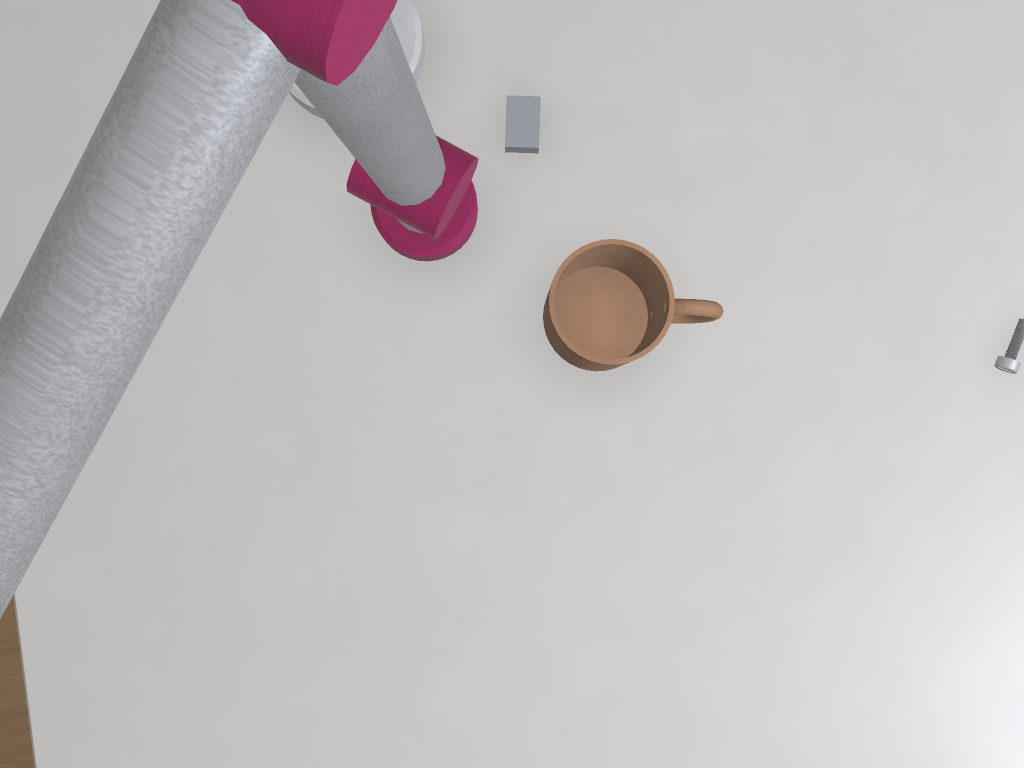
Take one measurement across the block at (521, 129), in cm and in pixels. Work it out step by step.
True span ≈ 3.7 cm
Edges: (521, 152), (523, 96)
Span in the image = √((523 − 521)² + (152 − 96)²) = 56 px
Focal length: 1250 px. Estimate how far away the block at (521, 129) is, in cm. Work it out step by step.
Depth = focal length × true span / span in the image = 1250 × 3.7 / 56 = 82.6 cm
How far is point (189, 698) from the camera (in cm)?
83.3
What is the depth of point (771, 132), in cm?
84.5
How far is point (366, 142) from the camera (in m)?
0.51
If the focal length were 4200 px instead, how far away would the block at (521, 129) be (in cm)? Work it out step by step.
Depth = focal length × true span / span in the image = 4200 × 3.7 / 56 = 277.5 cm
